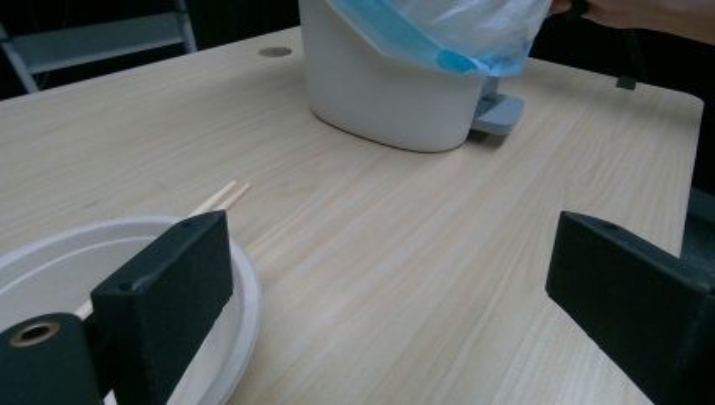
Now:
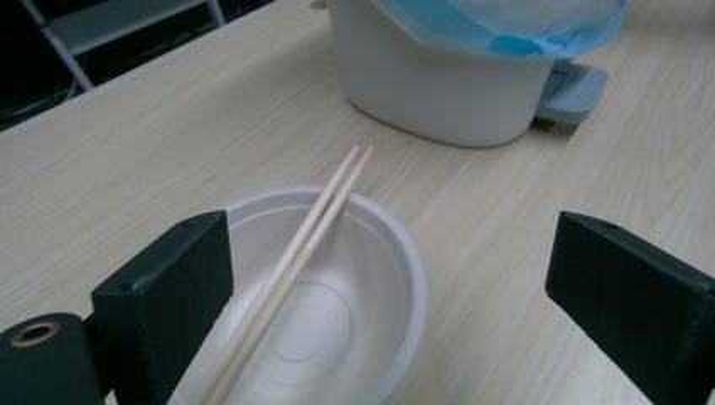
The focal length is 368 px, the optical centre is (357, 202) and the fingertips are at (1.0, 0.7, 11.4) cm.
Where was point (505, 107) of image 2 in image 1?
[447, 116]
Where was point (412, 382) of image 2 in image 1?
out of view
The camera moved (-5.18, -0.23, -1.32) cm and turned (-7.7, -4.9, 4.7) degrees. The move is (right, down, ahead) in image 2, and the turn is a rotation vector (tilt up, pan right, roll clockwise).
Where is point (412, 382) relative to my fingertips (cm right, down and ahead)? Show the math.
In image 1: out of view, so can't triangulate
Depth ≈ 17.6 cm
Right of the camera = (x - centre x) * depth / focal length = (412 - 357) * 17.6 / 368 = 2.6 cm
Down from the camera = (y - centre y) * depth / focal length = (382 - 202) * 17.6 / 368 = 8.6 cm
From the fingertips = (right, down, depth) - fingertips = (2.6, 8.6, 17.6) - (1.0, 0.7, 11.4) = (1.6, 7.9, 6.2) cm
Between the fingers? no
